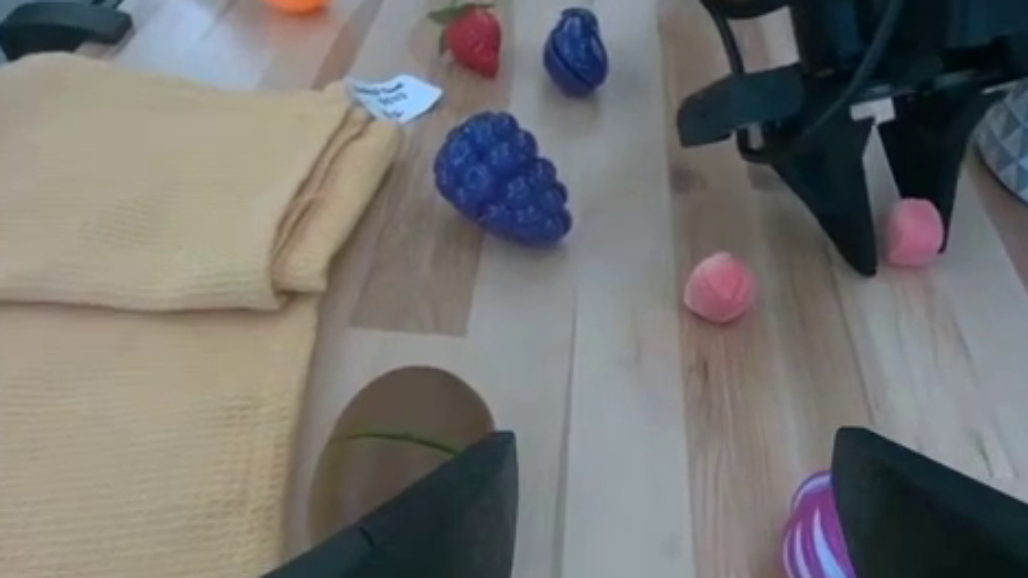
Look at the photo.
**Question:** How much is the width of the small pink ball at <722, 276>?
1) 9 millimetres
2) 29 millimetres
3) 16 millimetres
**Answer:** 2) 29 millimetres

**Question:** At what distance from the camera does the small pink ball at <722, 276> appear?
1) 295 millimetres
2) 93 millimetres
3) 166 millimetres
**Answer:** 1) 295 millimetres

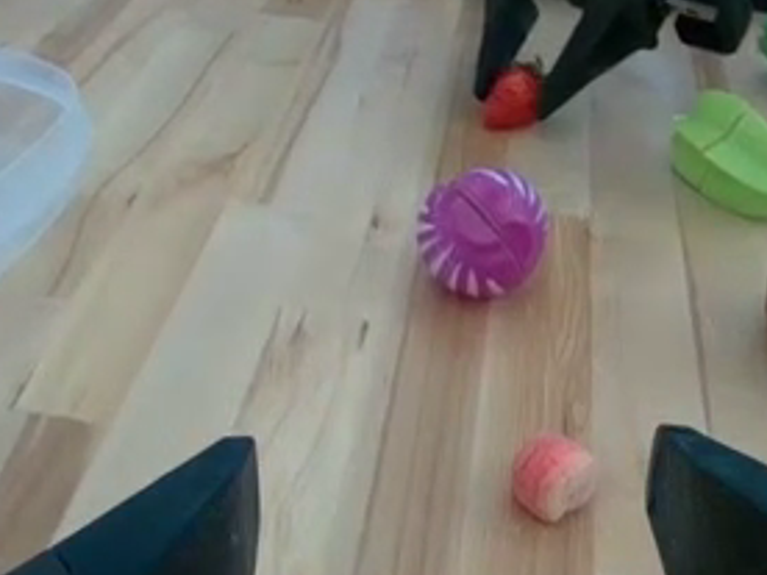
**Question:** How much is the width of the pink striped ball at <484, 220>?
1) 30 millimetres
2) 53 millimetres
3) 93 millimetres
4) 165 millimetres
**Answer:** 2) 53 millimetres

**Question:** At what distance from the camera does the pink striped ball at <484, 220> appear?
1) 703 millimetres
2) 370 millimetres
**Answer:** 2) 370 millimetres

